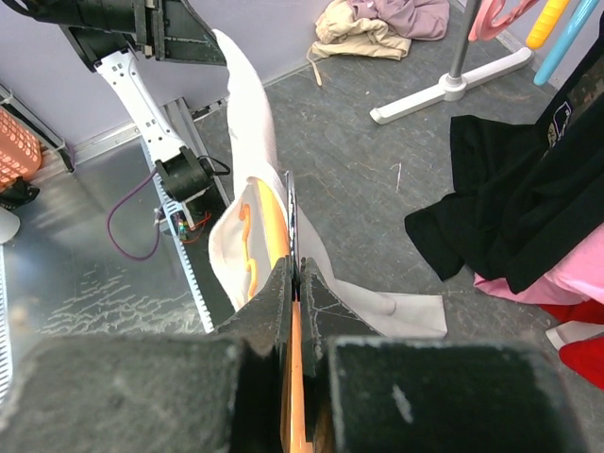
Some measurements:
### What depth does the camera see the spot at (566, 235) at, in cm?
35.7 centimetres or so.

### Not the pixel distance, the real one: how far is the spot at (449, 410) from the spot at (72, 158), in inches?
My estimate is 39.1 inches.

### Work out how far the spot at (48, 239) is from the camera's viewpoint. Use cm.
75.3 centimetres, roughly.

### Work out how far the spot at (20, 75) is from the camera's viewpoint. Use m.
0.693 metres.

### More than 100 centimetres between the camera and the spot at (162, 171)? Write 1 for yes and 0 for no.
0

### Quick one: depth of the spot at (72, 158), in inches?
It's 33.2 inches away.

